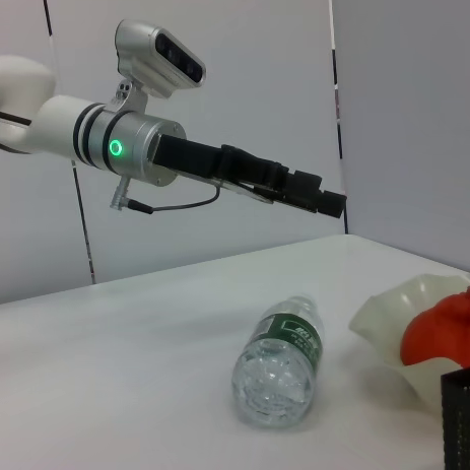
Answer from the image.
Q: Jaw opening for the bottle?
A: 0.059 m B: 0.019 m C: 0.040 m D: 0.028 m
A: A
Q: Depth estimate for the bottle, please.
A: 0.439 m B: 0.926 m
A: A
